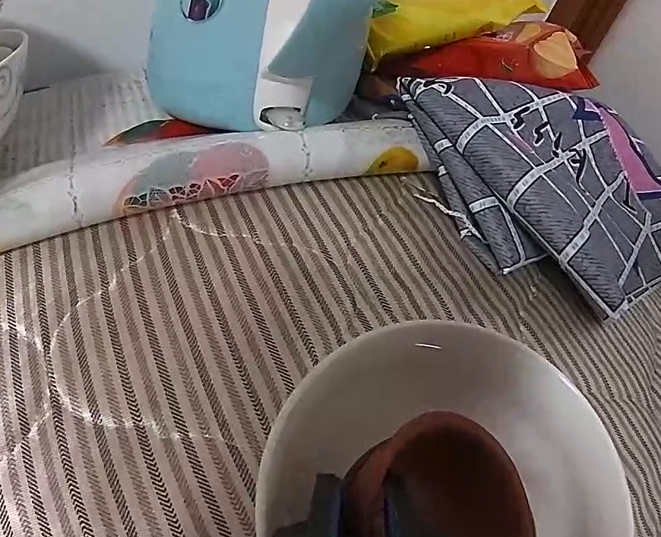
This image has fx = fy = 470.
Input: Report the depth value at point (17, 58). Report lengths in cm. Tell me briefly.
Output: Depth: 18.5 centimetres.
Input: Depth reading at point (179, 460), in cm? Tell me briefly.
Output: Estimated at 15.4 centimetres.
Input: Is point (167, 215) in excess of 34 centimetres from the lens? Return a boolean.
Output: False
